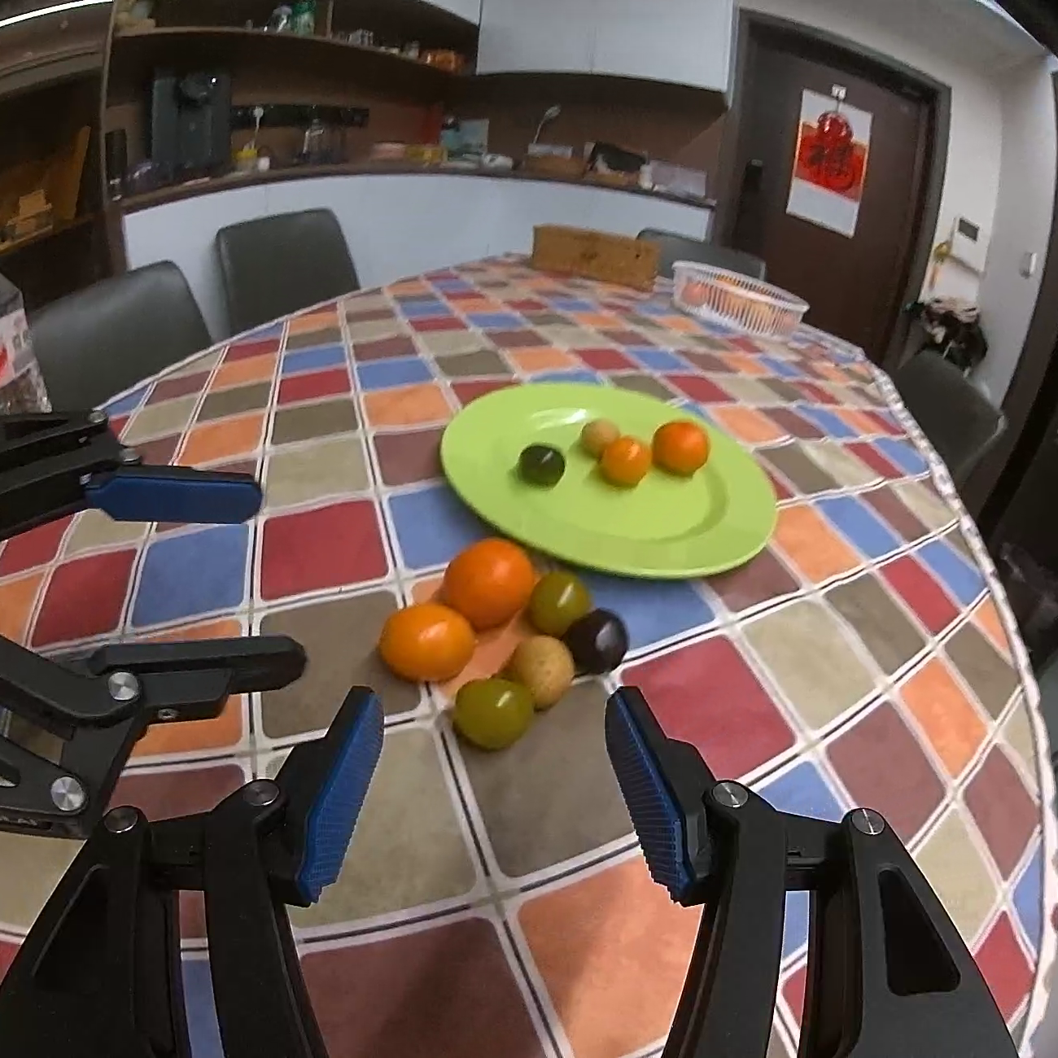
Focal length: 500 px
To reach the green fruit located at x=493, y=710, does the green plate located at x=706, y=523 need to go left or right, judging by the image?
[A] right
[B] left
B
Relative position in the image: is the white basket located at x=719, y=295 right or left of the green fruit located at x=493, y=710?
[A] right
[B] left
A
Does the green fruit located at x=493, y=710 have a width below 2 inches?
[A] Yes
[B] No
A
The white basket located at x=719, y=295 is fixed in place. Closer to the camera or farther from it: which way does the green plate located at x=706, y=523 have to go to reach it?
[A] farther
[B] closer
A
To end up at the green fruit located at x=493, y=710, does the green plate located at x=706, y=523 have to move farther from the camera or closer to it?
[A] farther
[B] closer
B
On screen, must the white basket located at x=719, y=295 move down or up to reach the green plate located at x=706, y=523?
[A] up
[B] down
B
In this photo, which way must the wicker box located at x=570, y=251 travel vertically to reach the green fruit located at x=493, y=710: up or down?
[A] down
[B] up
A
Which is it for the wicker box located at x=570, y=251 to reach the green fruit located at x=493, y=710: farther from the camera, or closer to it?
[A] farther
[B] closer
B
